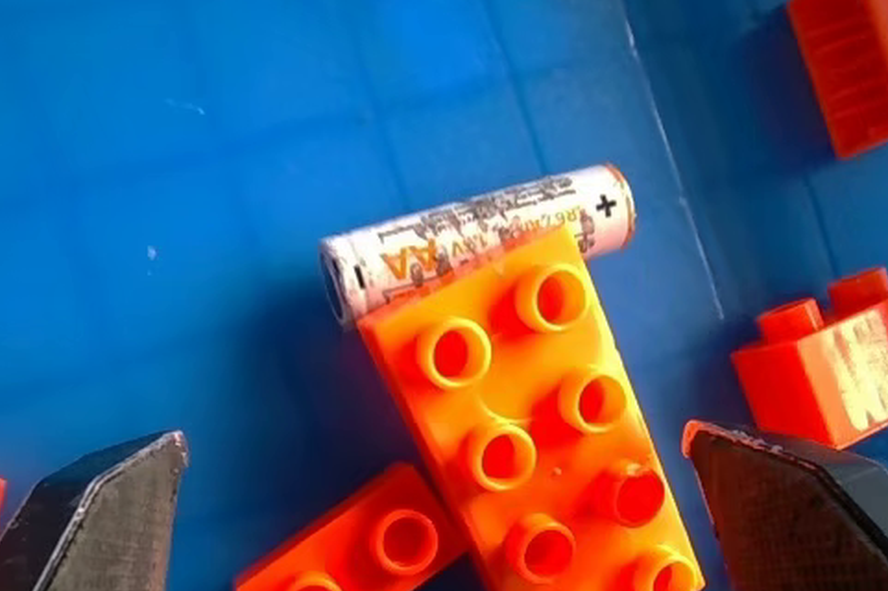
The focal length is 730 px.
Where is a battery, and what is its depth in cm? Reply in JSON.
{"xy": [377, 263], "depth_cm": 10.6}
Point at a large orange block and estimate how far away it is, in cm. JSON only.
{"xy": [501, 364], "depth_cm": 10.3}
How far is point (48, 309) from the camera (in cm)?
11.0
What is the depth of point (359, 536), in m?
0.11
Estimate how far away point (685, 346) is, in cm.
13.2
